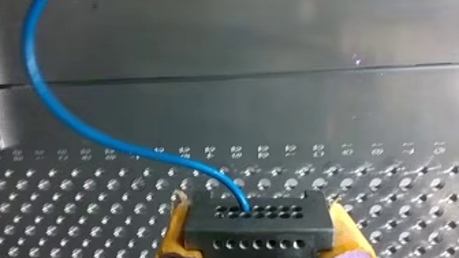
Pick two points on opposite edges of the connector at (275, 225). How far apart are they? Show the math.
True size ≈ 4.2 cm
Edge pixels: (185, 225), (332, 225)
Size in the image = 332 − 185 = 147 px
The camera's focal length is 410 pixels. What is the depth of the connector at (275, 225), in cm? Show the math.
Distance = focal length × true size ÷ size in the image = 410 × 4.2 ÷ 147 = 11.7 cm
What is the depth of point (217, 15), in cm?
28.2
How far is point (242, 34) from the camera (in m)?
0.282
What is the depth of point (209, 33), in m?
0.286
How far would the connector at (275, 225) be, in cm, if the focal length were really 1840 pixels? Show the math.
Distance = focal length × true size ÷ size in the image = 1840 × 4.2 ÷ 147 = 52.6 cm
